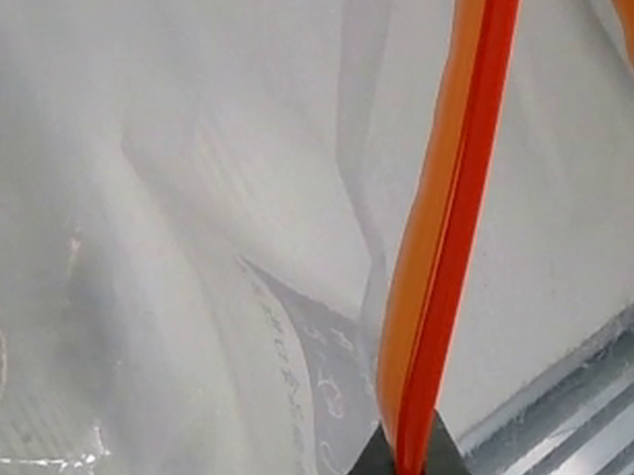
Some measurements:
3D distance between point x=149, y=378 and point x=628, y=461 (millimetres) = 263
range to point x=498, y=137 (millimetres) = 359
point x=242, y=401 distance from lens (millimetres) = 305
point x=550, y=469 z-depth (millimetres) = 380
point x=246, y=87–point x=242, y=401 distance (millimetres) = 115
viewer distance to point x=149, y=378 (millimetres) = 288
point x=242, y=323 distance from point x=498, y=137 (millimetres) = 144
